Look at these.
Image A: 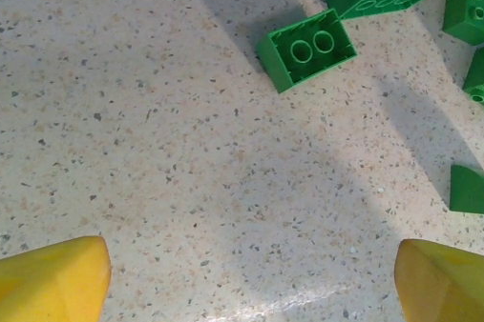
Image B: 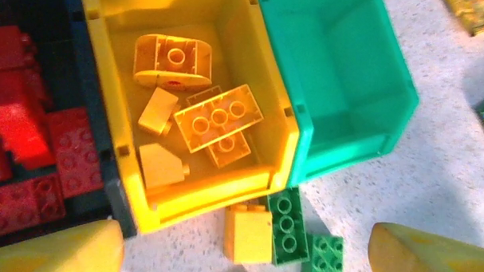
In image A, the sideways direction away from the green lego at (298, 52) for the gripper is left.
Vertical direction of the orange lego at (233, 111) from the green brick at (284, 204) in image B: up
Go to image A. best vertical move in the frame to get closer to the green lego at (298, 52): up
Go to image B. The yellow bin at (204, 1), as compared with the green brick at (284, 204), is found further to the left in the image.
